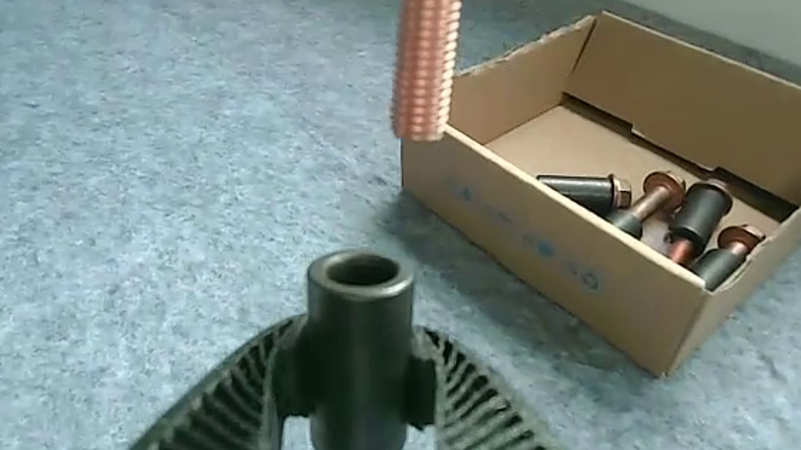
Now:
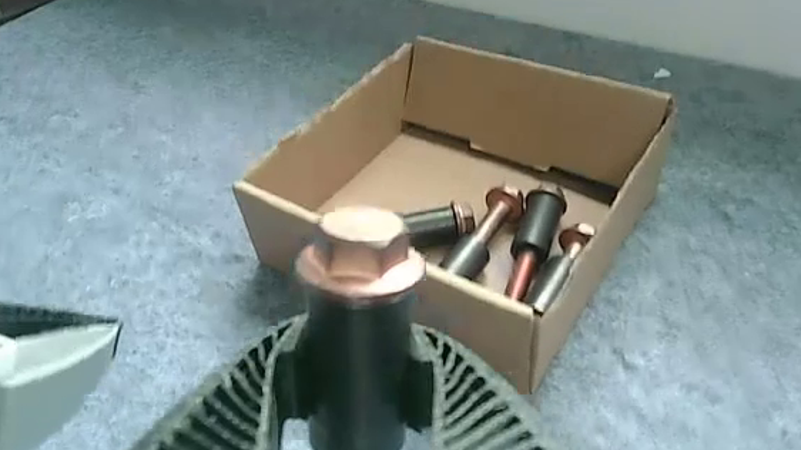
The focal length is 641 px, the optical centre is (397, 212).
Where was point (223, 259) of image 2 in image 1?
[365, 179]
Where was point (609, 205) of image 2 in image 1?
[774, 219]
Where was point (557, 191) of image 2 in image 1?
[726, 189]
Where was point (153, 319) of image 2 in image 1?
[292, 215]
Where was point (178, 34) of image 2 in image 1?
out of view
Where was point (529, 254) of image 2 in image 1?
[685, 242]
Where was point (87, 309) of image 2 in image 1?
[232, 192]
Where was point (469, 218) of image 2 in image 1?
[627, 194]
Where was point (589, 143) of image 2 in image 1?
[770, 149]
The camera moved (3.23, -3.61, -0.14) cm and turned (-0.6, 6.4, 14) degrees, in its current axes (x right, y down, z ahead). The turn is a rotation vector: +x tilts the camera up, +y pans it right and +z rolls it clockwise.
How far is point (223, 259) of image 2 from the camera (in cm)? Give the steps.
Same point in image 1: (365, 179)
Lens distortion: small
With the camera's turn undone = (365, 179) rotated by (0.6, -6.4, -14) degrees = (285, 189)
Parallax in y = 189 - 259 = -70 px
Pixels from centre = 189 - 212 = -23 px
Depth = (focal length * move down - pixels from centre * move ahead) / parallax = (641 * (-3.61) - (-23) * (-0.14)) / (-70) = (-2314.01 - 3.22) / (-70) = -2317.23 / (-70) = 33.1 cm
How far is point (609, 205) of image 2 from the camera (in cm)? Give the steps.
Same point in image 1: (774, 219)
Lens distortion: small
With the camera's turn undone = (774, 219) rotated by (0.6, -6.4, -14) degrees = (674, 134)
Parallax in y = 134 - 205 = -71 px
Pixels from centre = 134 - 212 = -78 px
Depth = (focal length * move down - pixels from centre * move ahead) / parallax = (641 * (-3.61) - (-78) * (-0.14)) / (-71) = (-2314.01 - 10.92) / (-71) = -2324.93 / (-71) = 32.7 cm
